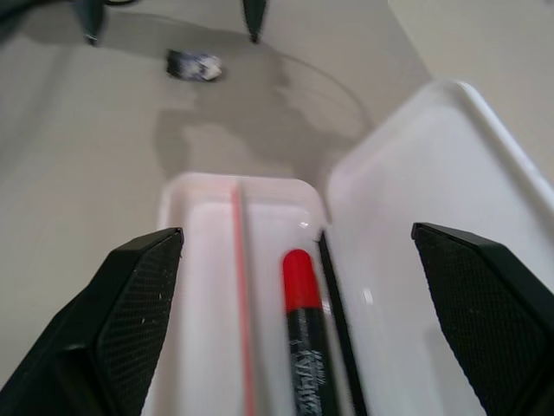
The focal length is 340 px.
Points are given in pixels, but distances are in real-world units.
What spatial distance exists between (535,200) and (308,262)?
3.73 inches

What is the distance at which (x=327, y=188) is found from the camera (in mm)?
207

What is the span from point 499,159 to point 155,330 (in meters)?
0.14

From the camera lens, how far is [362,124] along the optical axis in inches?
9.84

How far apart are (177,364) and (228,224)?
0.234 feet

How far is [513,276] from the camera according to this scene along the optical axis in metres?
0.07

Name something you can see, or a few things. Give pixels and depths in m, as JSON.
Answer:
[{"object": "tray", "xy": [200, 287], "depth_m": 0.154}]

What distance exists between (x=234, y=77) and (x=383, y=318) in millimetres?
195

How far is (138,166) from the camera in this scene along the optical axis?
19.3 cm

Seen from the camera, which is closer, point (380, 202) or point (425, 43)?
point (380, 202)

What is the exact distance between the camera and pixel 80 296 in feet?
0.20

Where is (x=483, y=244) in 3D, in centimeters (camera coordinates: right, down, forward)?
(4.7, 0.8, 7.6)

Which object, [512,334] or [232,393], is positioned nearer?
[512,334]

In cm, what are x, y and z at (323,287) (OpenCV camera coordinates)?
(2.5, 3.9, 16.9)

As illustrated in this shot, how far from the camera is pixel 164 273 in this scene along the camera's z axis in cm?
8.8

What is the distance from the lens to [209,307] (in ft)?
0.49

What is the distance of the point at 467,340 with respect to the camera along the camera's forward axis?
0.250 feet

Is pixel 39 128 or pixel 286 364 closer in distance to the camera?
pixel 286 364
